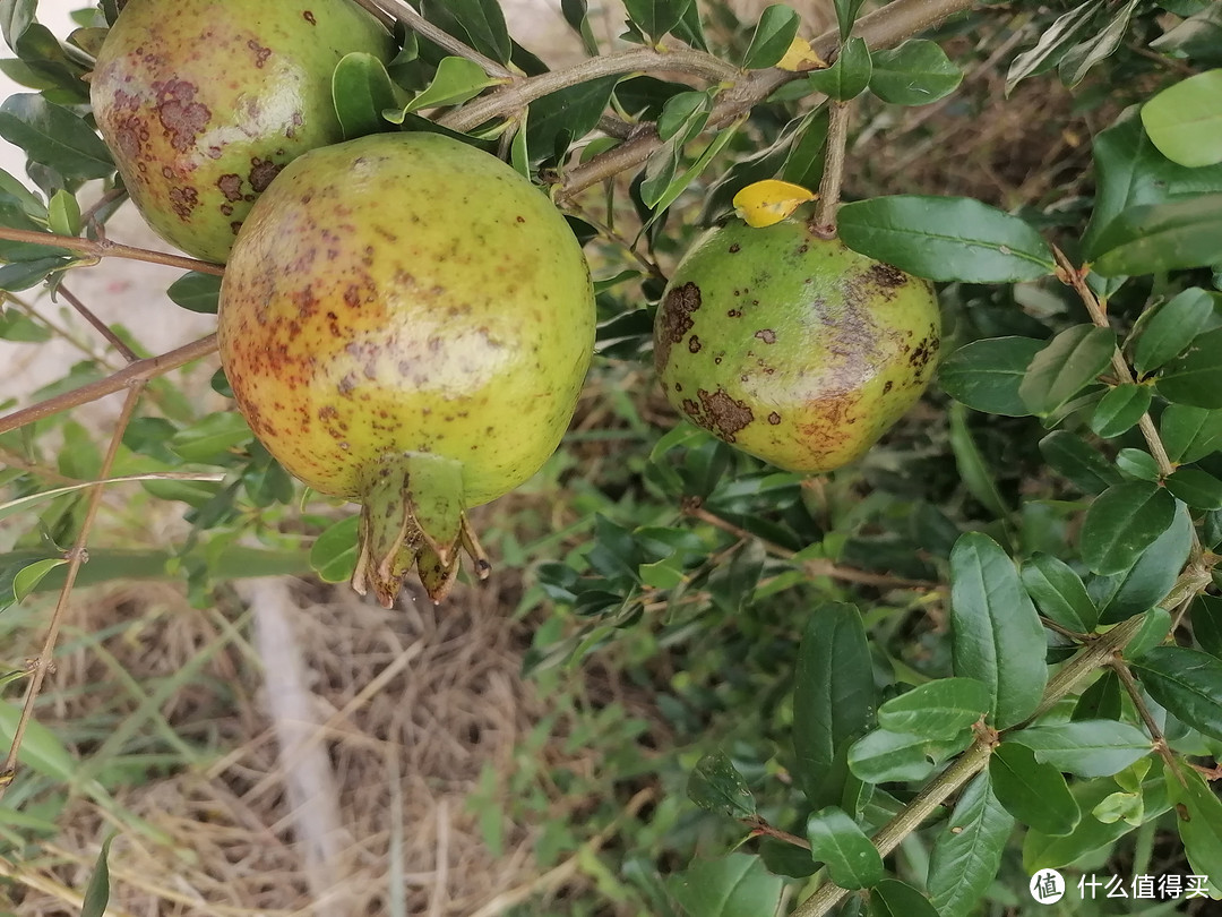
A grasp on the yellow leaf at x=769, y=202 requires a jaw opening of about 1.1 cm.
At its longest, the green leaf at x=946, y=239 measures roughly 4.9 cm.
The width across the pomegranate with brown spots at x=409, y=339 works out to 7.8 cm.
A grasp on the green leaf at x=946, y=239 requires a jaw opening of about 1.8 cm.
